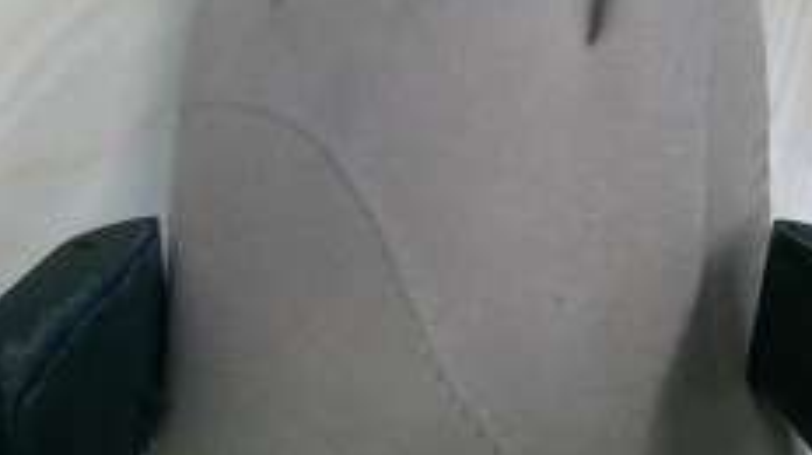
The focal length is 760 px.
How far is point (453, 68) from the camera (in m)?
0.12
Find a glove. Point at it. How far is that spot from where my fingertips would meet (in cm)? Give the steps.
Where the fingertips would meet: at (460, 264), depth ≈ 11.4 cm
Glove: at (470, 449), depth ≈ 9.3 cm
Ahead = object depth - fingertip depth = 9.3 - 11.4 = -2.1 cm
Right of the fingertips ≈ 0.0 cm
Down from the fingertips ≈ 2.2 cm
Total distance = sqrt(ahead^2 + right^2 + down^2) = sqrt((-2.1)^2 + 0.0^2 + 2.2^2) = 3.0 cm
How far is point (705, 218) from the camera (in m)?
0.11
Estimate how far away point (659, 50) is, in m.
0.12
